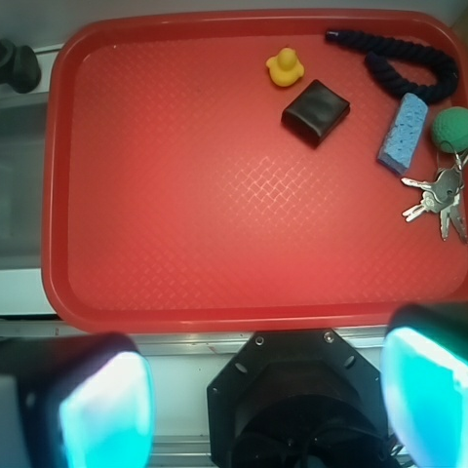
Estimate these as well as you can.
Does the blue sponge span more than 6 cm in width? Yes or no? No.
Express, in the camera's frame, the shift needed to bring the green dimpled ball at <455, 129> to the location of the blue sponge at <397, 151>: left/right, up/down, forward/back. Left 4.8 cm / down 1.8 cm / forward 1.3 cm.
